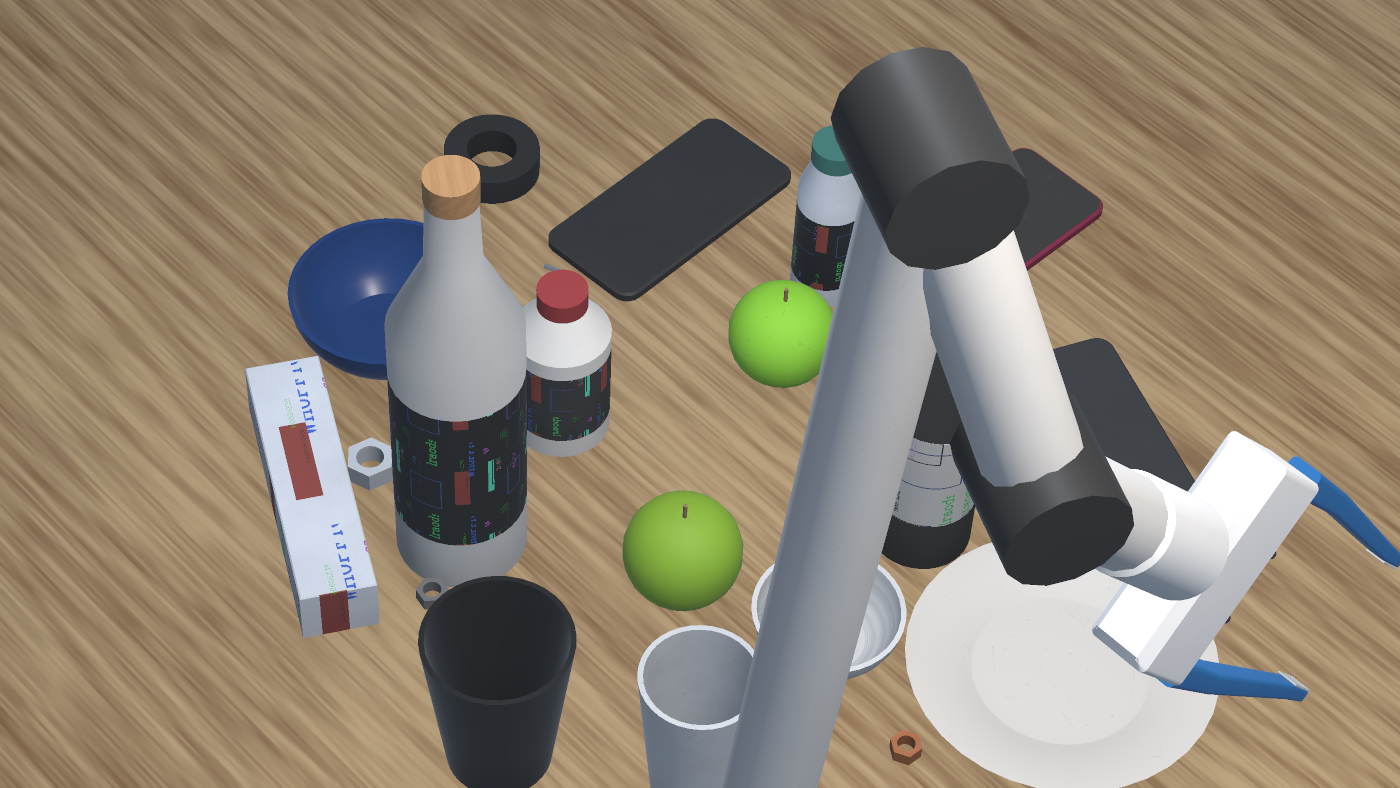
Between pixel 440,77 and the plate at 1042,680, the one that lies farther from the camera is pixel 440,77.
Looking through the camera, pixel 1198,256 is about 2.03 meters away.
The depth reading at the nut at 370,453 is 1.89 meters.
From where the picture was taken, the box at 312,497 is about 1.83 meters away.
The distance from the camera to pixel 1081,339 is 1.98 meters.
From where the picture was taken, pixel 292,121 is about 2.07 meters away.
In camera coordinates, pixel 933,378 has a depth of 1.74 meters.
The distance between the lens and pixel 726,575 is 1.80 meters.
